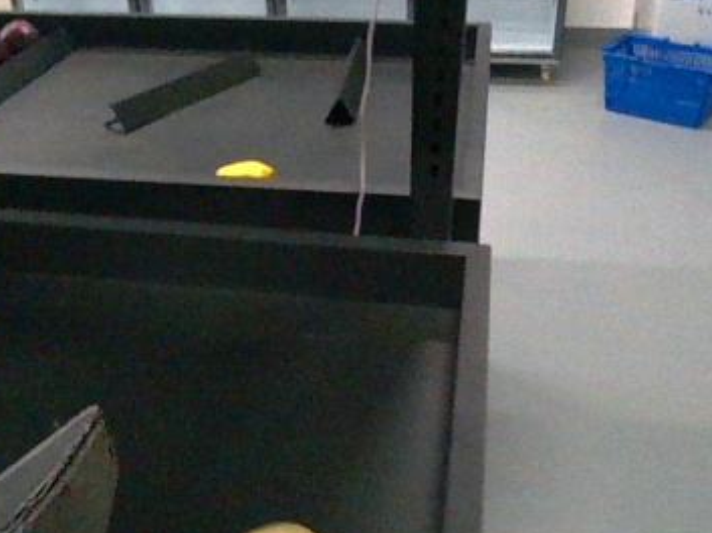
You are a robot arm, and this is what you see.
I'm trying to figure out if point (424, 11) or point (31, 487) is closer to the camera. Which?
point (31, 487)

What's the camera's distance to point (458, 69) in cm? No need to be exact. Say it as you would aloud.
seventy-seven centimetres

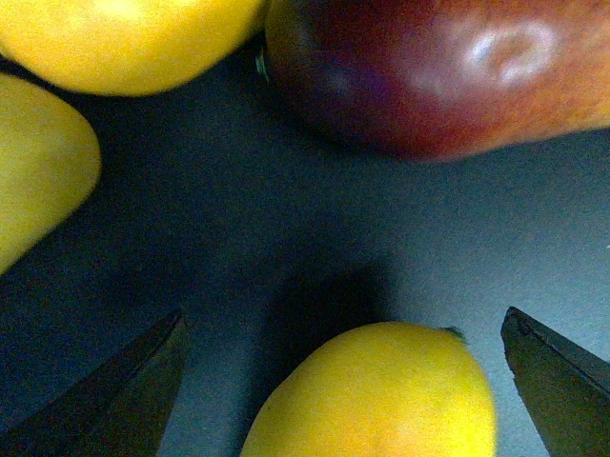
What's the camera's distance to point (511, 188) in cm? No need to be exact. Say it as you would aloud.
fourteen centimetres

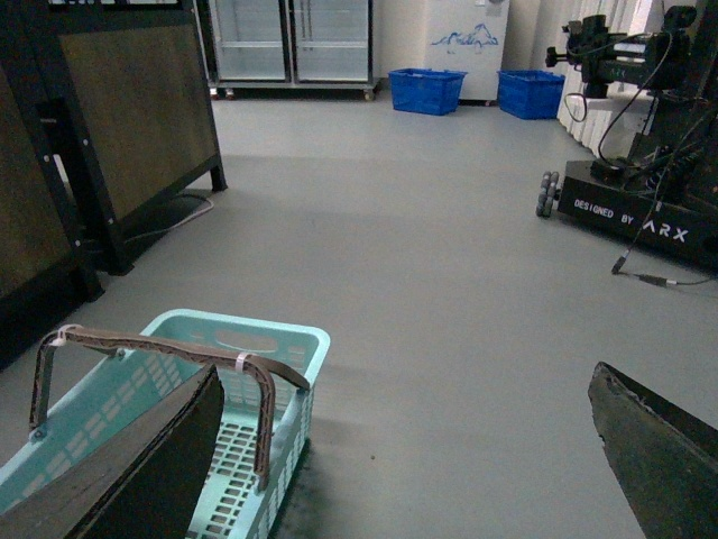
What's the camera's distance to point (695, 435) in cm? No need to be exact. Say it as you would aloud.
eight centimetres

